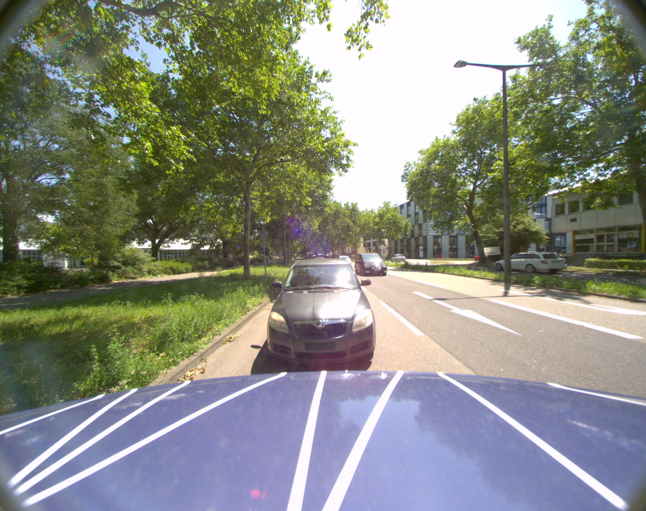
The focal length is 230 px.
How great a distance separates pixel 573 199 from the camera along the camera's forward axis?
1028 inches

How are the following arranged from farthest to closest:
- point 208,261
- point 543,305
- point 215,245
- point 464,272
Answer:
point 215,245, point 208,261, point 464,272, point 543,305

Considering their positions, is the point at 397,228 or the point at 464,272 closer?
the point at 464,272

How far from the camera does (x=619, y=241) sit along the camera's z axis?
2255 cm

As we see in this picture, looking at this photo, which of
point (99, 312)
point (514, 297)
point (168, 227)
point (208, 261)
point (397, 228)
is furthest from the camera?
point (397, 228)

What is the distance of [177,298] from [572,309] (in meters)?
12.1

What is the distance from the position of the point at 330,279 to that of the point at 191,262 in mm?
20687

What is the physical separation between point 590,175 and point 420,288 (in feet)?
55.0

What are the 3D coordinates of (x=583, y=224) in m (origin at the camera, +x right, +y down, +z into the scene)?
(28.58, -3.73, 25.00)

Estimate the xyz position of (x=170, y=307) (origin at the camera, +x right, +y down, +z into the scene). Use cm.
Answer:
(-447, 144, 660)

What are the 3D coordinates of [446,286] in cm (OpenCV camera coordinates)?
(605, 139, 1125)

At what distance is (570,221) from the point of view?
86.6 ft

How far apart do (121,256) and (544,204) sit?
81391 mm

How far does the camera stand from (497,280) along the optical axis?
1168 centimetres

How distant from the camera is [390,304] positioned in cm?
765

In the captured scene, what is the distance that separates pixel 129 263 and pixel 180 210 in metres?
5.35

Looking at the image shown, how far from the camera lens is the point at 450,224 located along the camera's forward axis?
32222 millimetres

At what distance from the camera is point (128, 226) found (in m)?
15.2

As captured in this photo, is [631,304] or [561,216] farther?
[561,216]

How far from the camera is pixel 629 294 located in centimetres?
681

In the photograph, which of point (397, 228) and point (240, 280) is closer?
point (240, 280)

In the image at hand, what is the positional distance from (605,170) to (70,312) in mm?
26649

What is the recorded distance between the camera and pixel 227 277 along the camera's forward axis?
15432 mm
